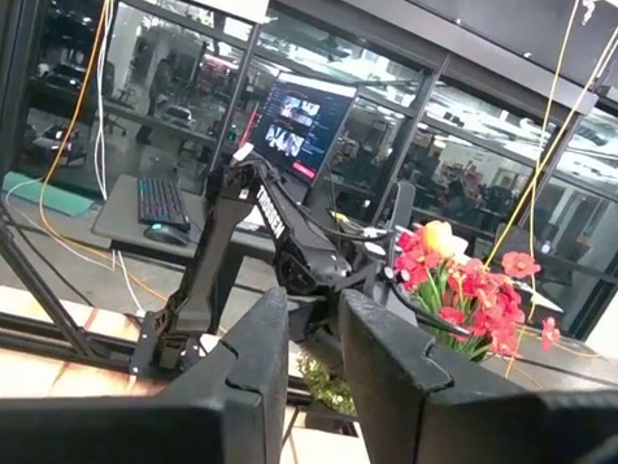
Could you estimate how much farther the spot at pixel [98, 173] is from the camera than the spot at pixel [346, 385]? Measure in meters. Leave out the unit. Answer: 2.65
Estimate the distance from the camera to the spot at pixel [122, 282]. Measure in meters. Leave out the unit. Answer: 2.70
which is deeper the spot at pixel [473, 316] or the spot at pixel [243, 64] Answer: spot at pixel [243, 64]
Depth to the spot at pixel [0, 382], please. Measure in meters. Leave out the unit. Answer: 0.62
Can you tell how far the spot at pixel [461, 103] is from the camera? Measure in meters. Leave out the unit. Answer: 3.83
Can you estimate how far the spot at pixel [0, 382] is from the spot at pixel [122, 282]? Measure in meters. Leave out the unit. Answer: 2.22
What distance separates the spot at pixel [461, 103] from the spot at pixel [346, 385]? Measure in meters. Leave out the unit. Answer: 3.65
In three-dimensional space, how far apart are the spot at pixel [243, 64] and the spot at pixel [98, 173]? Measure in meters. Leave out the unit. Answer: 1.50
